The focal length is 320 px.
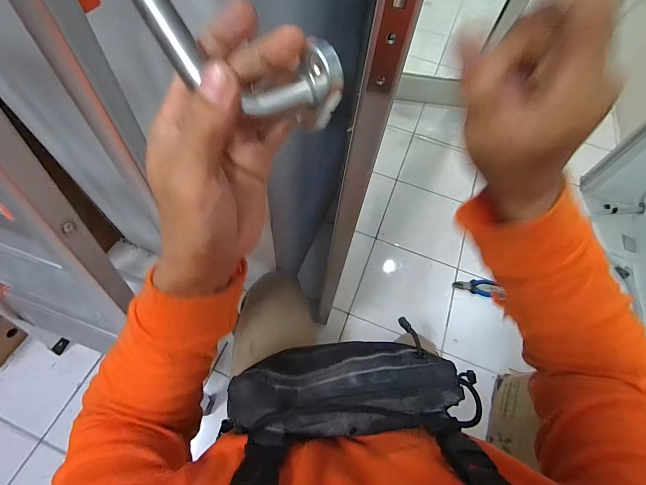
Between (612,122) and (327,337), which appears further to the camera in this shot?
(612,122)

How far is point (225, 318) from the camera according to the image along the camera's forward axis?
27.7 cm

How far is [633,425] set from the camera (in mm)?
238

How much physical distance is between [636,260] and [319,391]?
153.9 centimetres

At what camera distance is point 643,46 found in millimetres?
1423

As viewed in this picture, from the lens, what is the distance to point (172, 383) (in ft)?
0.922

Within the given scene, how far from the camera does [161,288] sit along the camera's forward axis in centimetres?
21.7

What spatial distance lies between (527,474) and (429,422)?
80mm

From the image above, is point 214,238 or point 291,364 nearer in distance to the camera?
point 214,238

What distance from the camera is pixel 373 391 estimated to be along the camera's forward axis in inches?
12.37

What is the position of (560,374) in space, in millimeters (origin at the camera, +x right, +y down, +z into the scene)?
(225, 125, 304)

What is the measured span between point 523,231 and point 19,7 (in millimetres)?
380

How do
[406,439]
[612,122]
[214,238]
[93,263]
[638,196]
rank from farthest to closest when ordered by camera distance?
[612,122] > [638,196] > [93,263] > [406,439] > [214,238]

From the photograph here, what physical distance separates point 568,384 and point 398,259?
2.681ft

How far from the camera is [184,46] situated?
0.173 metres

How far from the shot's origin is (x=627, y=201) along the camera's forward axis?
1.220 m

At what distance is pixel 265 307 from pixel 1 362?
75.8 cm

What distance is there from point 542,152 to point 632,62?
1960 mm

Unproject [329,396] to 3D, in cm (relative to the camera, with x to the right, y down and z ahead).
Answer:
(0.6, 14.8, 30.8)

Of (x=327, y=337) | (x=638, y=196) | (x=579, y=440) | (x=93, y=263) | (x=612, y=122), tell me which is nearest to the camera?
(x=579, y=440)

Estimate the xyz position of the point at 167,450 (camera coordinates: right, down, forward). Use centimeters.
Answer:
(-13.4, 17.9, 27.5)

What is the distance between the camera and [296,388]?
315 millimetres

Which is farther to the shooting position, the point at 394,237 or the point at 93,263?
the point at 394,237
